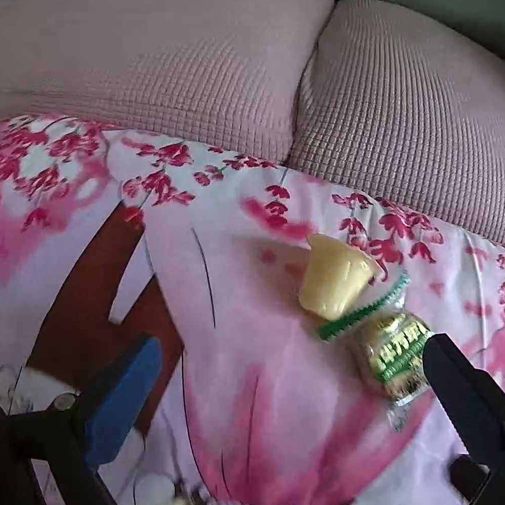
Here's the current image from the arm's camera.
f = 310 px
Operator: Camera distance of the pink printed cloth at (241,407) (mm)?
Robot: 146 millimetres
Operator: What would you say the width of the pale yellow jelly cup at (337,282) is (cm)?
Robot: 3 centimetres
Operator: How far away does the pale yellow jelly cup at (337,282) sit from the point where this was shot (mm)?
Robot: 163 millimetres
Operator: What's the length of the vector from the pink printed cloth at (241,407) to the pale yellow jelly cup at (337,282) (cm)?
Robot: 8 centimetres
